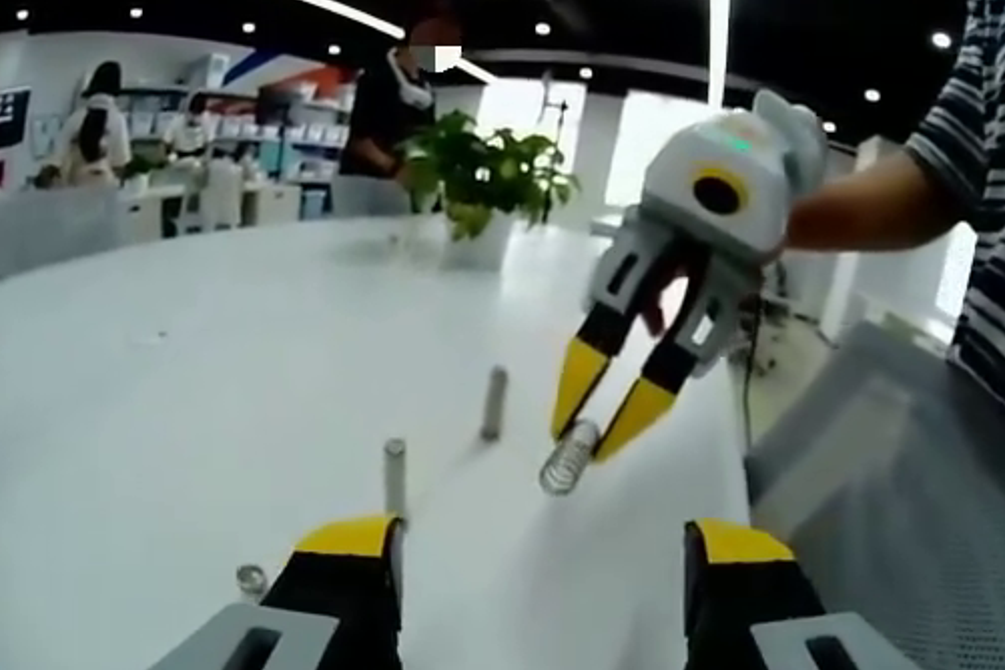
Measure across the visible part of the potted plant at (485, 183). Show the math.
True span ≈ 27.0 cm
Opposite edges: (441, 208), (556, 146)
Span in pixels = sqrt((556 - 441)^2 + (208 - 146)^2) = 131 px
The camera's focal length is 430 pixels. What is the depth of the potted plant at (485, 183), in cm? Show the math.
Distance = focal length * true span / span in pixels = 430 * 27.0 / 131 = 88.6 cm
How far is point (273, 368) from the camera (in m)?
0.34
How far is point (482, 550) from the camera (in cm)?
21.1
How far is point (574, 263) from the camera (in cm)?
113.9
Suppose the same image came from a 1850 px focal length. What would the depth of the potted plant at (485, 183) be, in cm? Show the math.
Distance = focal length * true span / span in pixels = 1850 * 27.0 / 131 = 381.3 cm
